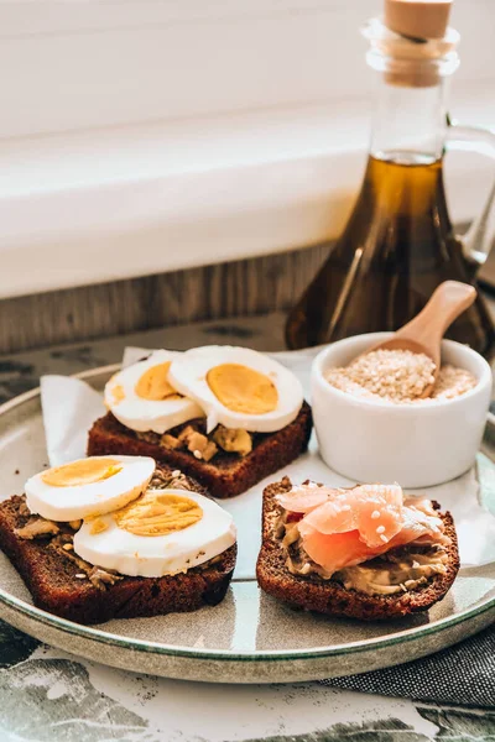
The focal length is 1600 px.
From the lens, the salmon slice seen at (365, 526) is about 50.0 cm away.
Comparing the surface at (474, 5) with the dark bread toast seen at (217, 469), the object at greater depth is the surface at (474, 5).
The camera sees the toast with sliced egg seen at (207, 414) at a depth of 58.3 cm.
distance from the sliced boiled egg seen at (157, 534) to the toast with sliced egg seen at (207, 414) is roughly 8.3 cm
The toast with salmon seen at (350, 557) sits 50.1 cm from the camera.
The salmon slice seen at (365, 526) and the dark bread toast seen at (217, 469) are 8.7 cm apart.
The distance from the camera to the sliced boiled egg seen at (157, 534) is 51.0 cm.
Seen from the camera, the surface at (433, 4) lies at a depth of 59.1 cm.
